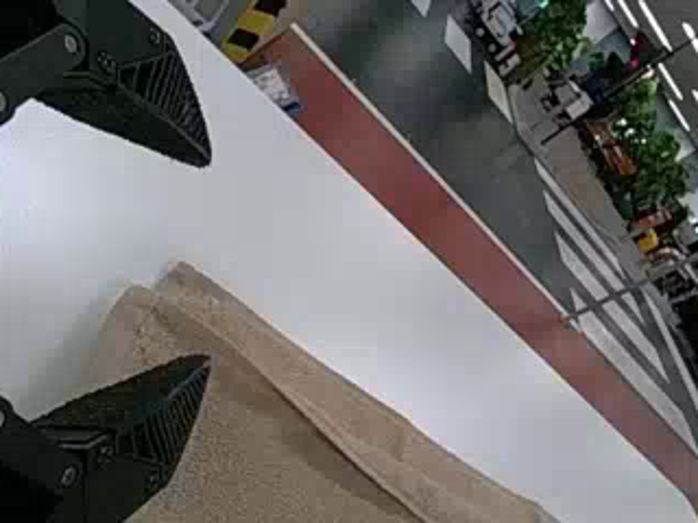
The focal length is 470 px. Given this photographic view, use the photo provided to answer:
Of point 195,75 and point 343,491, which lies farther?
point 195,75

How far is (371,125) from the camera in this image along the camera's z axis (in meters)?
2.867

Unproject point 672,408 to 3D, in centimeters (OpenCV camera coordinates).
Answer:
(330.4, 150.7, 454.1)

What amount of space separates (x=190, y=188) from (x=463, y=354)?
1.084 ft

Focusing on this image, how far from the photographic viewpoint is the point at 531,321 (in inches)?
120.44

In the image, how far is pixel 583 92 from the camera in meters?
7.122

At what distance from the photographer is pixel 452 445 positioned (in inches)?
16.50

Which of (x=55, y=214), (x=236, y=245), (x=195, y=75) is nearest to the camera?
(x=55, y=214)

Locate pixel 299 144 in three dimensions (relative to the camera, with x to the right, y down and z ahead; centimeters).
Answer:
(-5.1, -12.4, 50.6)

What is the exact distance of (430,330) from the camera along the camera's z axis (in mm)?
495

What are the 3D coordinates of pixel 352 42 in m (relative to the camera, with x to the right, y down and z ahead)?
(0.028, -1.601, 3.437)

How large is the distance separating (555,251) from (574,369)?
1589 millimetres

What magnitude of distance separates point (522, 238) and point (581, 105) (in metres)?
4.544

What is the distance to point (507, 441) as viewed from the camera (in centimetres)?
48.6

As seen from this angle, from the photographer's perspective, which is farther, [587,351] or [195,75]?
[587,351]

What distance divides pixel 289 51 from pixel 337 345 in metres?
2.548

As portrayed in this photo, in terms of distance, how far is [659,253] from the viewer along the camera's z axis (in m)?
7.063

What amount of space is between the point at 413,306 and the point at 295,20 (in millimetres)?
2554

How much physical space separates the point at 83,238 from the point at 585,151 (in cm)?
859.8

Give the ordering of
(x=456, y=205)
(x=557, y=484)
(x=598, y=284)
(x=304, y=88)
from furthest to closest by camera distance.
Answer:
(x=598, y=284)
(x=456, y=205)
(x=304, y=88)
(x=557, y=484)

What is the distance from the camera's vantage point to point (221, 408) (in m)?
0.286

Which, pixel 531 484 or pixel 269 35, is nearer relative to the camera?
pixel 531 484

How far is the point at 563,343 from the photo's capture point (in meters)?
3.285
